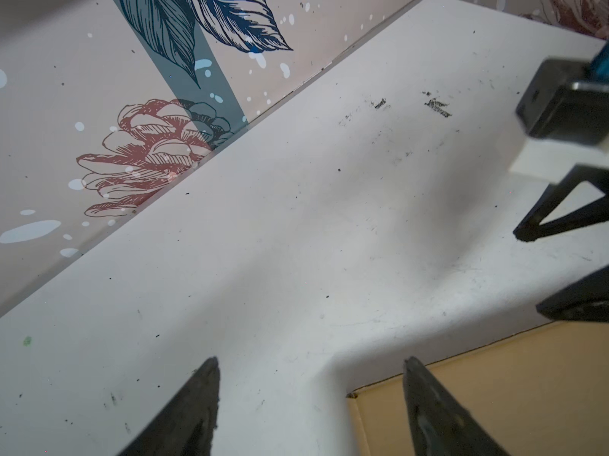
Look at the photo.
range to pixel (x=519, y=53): 437 millimeters
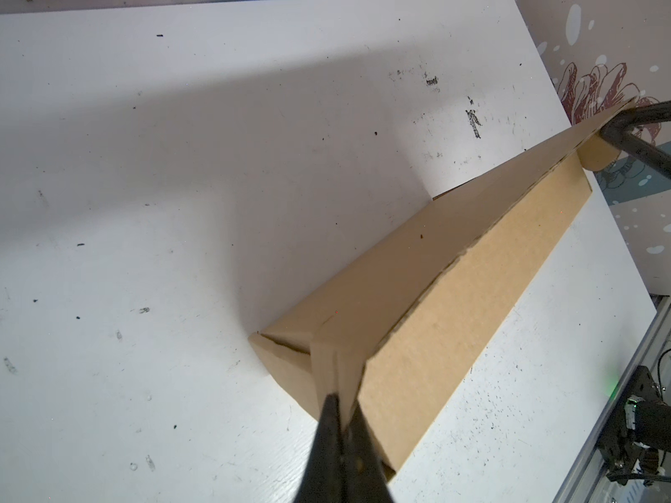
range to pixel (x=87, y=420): 216 millimeters
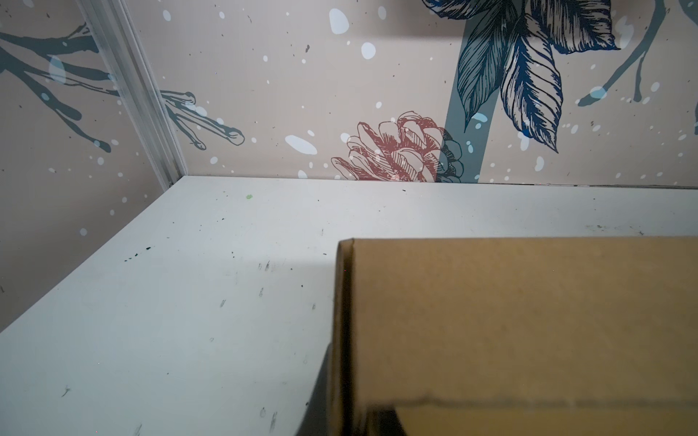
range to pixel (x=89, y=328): 243 millimeters
